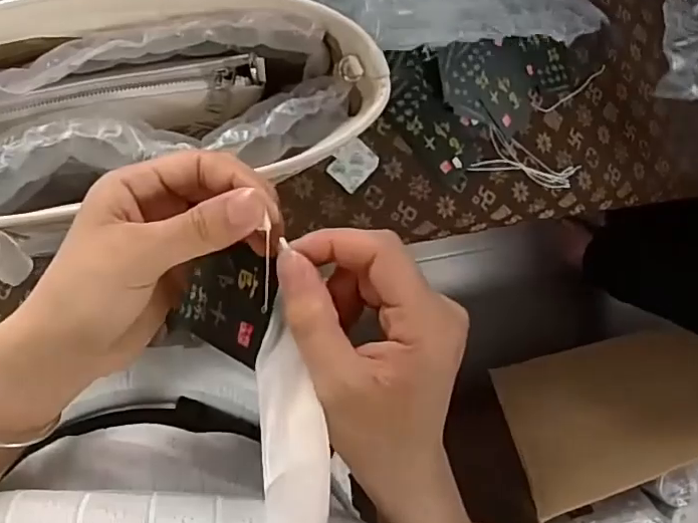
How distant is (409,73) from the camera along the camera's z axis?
615 mm

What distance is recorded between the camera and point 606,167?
0.70 metres

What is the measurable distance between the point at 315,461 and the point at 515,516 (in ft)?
2.72

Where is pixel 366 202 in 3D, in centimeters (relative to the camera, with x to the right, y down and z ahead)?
(1.9, -5.8, 61.9)

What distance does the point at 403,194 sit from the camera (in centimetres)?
62.8

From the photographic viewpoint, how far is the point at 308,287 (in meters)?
0.24

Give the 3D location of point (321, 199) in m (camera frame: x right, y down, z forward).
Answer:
(-0.025, -0.060, 0.606)

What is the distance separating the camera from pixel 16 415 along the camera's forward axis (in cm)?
24.8

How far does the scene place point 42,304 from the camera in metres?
0.23

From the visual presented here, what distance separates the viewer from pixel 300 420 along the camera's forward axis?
0.23 metres

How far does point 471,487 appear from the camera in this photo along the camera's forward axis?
952 millimetres

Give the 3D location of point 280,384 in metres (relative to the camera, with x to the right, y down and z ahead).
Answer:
(-0.028, 0.049, 0.247)

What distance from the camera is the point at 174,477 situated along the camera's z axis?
1.003 ft
